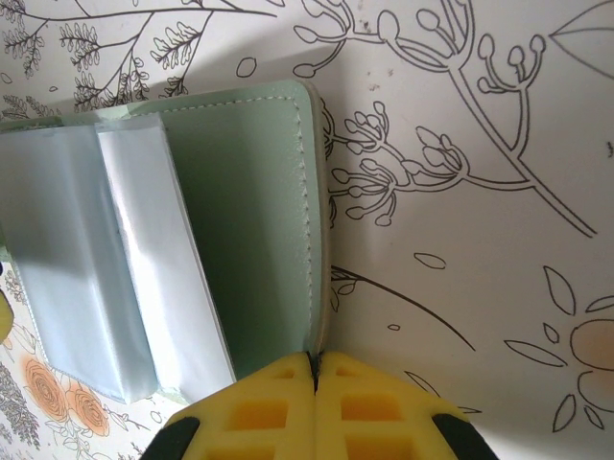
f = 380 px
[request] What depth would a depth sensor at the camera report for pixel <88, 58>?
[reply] 11.4 centimeters
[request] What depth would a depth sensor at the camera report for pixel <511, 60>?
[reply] 6.4 centimeters
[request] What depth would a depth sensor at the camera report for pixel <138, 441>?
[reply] 16.8 centimeters
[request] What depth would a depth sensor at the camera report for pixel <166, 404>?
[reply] 14.8 centimeters
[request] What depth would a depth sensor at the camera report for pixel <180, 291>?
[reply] 10.7 centimeters
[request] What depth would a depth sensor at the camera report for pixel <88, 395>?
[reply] 18.0 centimeters
